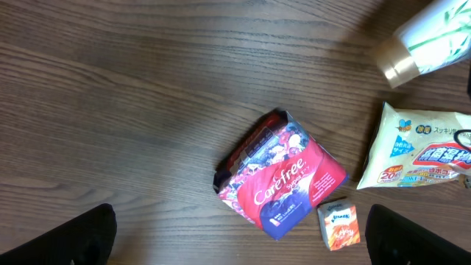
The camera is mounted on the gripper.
When pixel columns are numbered from the left, which object has the smaller column index, the packet at [278, 175] or the cream tube?
The packet
Wiping the photo from its left edge toward its right edge, which gets reached sooner, the cream tube or the packet at [278, 175]?
The packet
If y increases upward from the bottom of the image, is the y of the cream tube minus the y of the packet at [278, 175] negative or positive?
Positive
